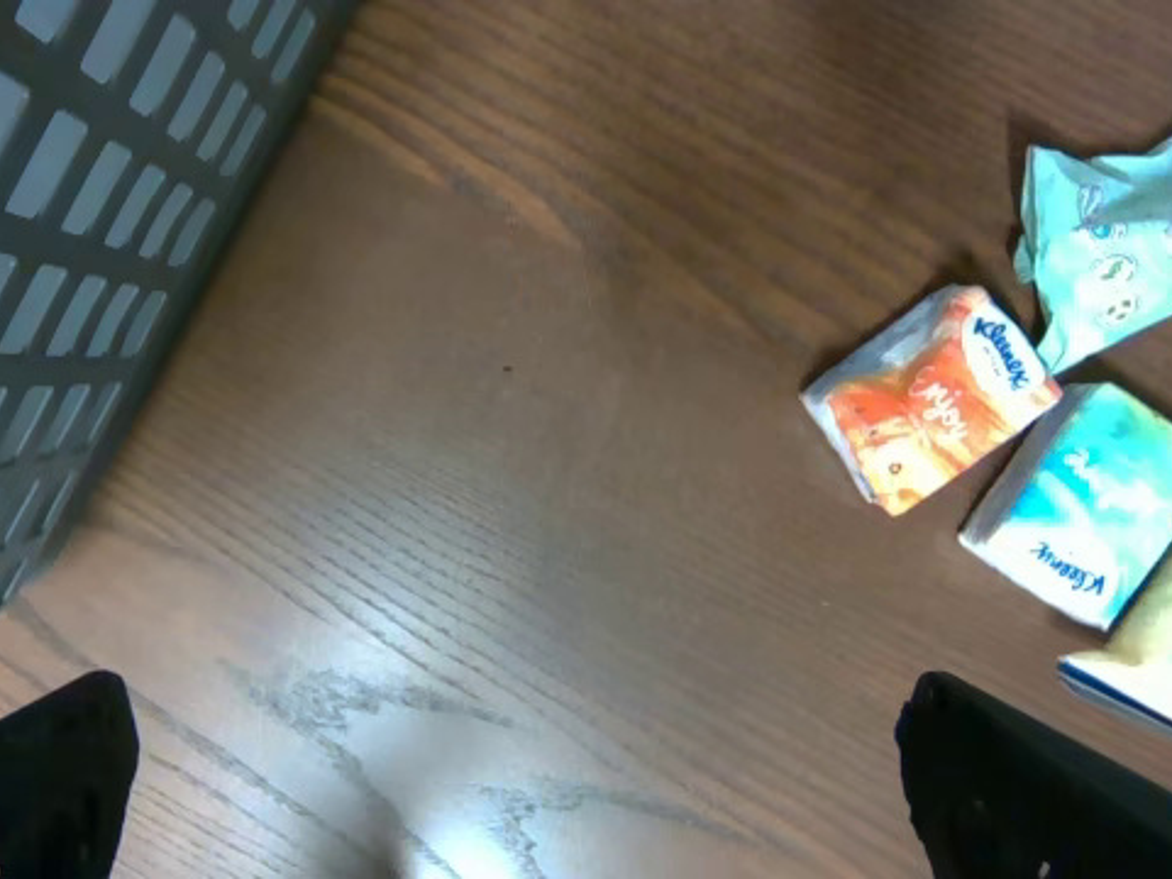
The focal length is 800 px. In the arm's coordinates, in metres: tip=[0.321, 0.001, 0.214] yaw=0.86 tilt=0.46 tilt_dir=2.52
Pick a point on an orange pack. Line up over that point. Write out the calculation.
Orange pack: at (938, 389)
Where the gripper would land: (530, 523)
Offset right in the picture ~ 0.141 m
Offset up in the picture ~ 0.052 m
Picture right, in the arm's axes = (cos(yaw), sin(yaw)) = (cos(0.86), sin(0.86)) = (0.652, 0.758)
Picture up, in the arm's axes = (-sin(yaw), cos(yaw)) = (-0.758, 0.652)
Move = offset right * picture right + offset up * picture up = 0.141 * (0.652, 0.758) + 0.052 * (-0.758, 0.652) = (0.053, 0.141) m
Goal = tip + move = (0.321, 0.001) + (0.053, 0.141) = (0.374, 0.142) m
Distance to move = sqrt(0.053**2 + 0.141**2) = 0.151 m
Lined up before the move (within 0.02 m)? 0.151 >= 0.02, so no
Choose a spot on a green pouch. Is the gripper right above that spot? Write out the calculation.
Green pouch: at (1151, 223)
Where the gripper would land: (530, 523)
Offset right in the picture ~ 0.207 m
Offset up in the picture ~ 0.109 m
Picture right, in the arm's axes = (cos(yaw), sin(yaw)) = (cos(0.86), sin(0.86)) = (0.652, 0.758)
Picture up, in the arm's axes = (-sin(yaw), cos(yaw)) = (-0.758, 0.652)
Move = offset right * picture right + offset up * picture up = 0.207 * (0.652, 0.758) + 0.109 * (-0.758, 0.652) = (0.052, 0.228) m
Goal = tip + move = (0.321, 0.001) + (0.052, 0.228) = (0.373, 0.229) m
Distance to move = sqrt(0.052**2 + 0.228**2) = 0.234 m
Lined up (within 0.02 m)? 0.234 >= 0.02, so no
